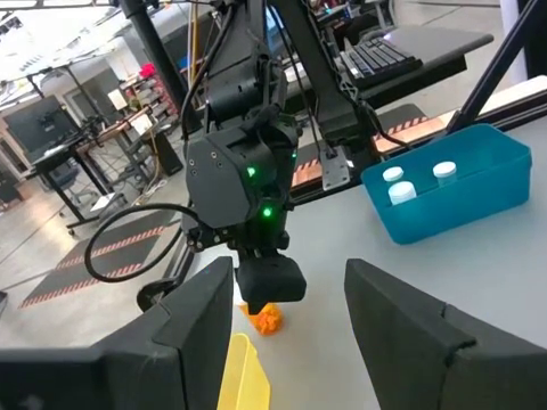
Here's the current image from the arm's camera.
Query: Tell me: right or left, which direction moves the gripper away from the blue bin seen at (488, 189)?
Result: left
Query: Looking at this photo, which direction (right or left) should the gripper shift to line up with the yellow bin seen at (245, 392)?
Result: left
Query: i'm wondering: would 10 inches forward leave the fingertips short of the small white bottle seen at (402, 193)?
Result: yes
Query: Please state how far the small white bottle seen at (402, 193) has to travel left/right, up/down and forward/back, in directions relative to the camera, to get to the yellow bin seen at (245, 392).
Result: left by 8 inches, then down by 8 inches, then back by 5 inches
Query: Ignoring horizontal offset, is the yellow bin seen at (245, 392) down or up from the blue bin seen at (488, 189) in the frame?
Result: down
